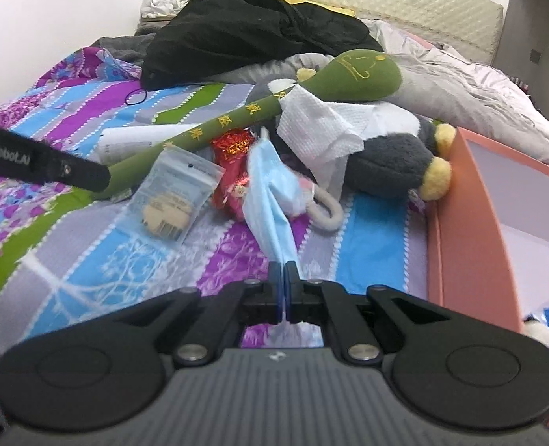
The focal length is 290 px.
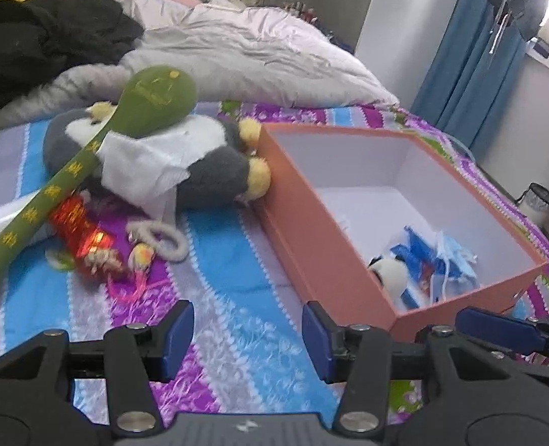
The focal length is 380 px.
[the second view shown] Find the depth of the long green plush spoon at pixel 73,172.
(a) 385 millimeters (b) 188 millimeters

(a)

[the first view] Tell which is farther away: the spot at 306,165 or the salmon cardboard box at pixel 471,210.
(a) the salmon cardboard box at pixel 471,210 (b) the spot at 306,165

(b)

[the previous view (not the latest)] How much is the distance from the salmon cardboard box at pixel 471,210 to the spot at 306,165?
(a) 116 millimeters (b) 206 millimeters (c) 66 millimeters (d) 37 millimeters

(b)

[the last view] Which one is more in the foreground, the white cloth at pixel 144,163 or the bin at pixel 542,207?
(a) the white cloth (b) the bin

(a)

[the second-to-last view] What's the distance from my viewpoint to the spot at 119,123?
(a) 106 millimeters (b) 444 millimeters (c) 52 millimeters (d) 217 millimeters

(b)

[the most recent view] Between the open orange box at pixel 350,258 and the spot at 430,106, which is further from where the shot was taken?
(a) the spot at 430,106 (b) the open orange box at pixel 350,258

(a)

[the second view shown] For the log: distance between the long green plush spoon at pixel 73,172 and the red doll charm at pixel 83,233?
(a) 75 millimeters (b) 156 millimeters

(a)

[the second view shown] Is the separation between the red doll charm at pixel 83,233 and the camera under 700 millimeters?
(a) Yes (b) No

(a)

